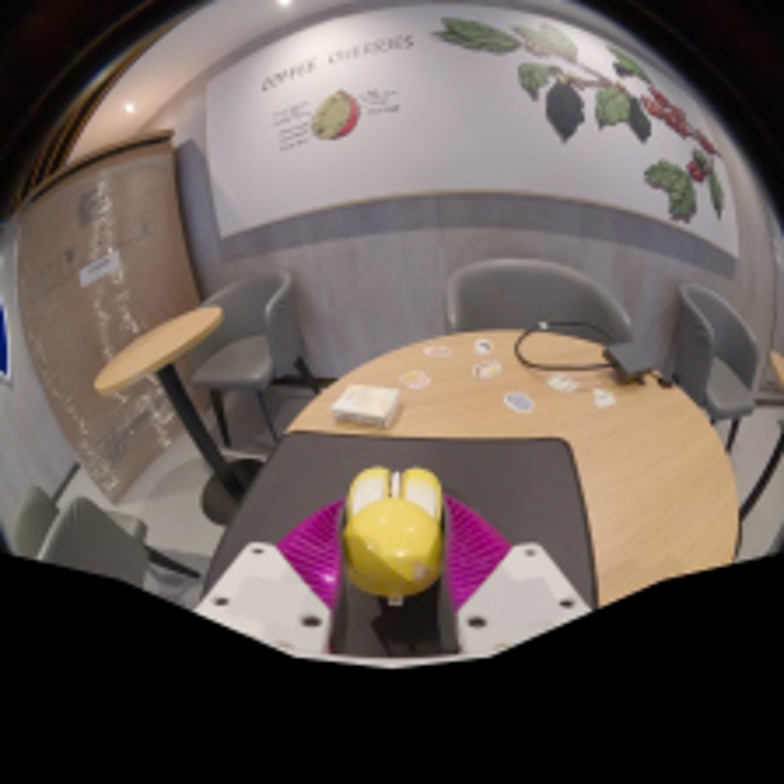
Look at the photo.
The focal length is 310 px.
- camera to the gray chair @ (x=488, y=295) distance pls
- ~101.5 cm.
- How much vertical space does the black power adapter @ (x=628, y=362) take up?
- ~3.9 cm.
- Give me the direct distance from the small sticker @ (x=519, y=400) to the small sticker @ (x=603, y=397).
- ~11.4 cm.
